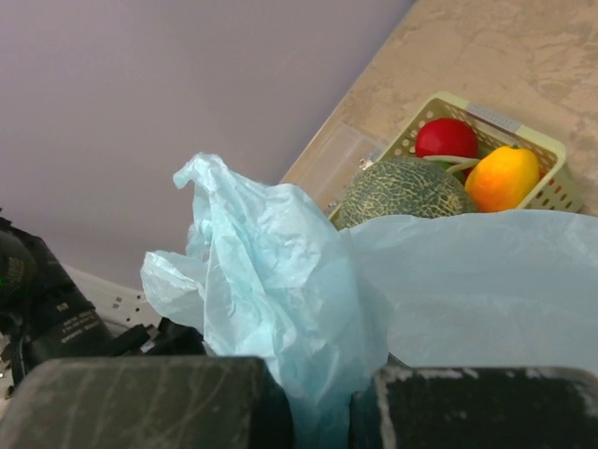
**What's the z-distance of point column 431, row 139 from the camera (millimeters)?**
455 mm

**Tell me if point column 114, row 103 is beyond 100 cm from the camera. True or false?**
false

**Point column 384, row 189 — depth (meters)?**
0.314 m

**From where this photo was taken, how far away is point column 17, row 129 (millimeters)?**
735 mm

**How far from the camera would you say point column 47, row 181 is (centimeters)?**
78.8 cm

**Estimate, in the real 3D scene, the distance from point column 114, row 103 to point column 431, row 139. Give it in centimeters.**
58.8 cm

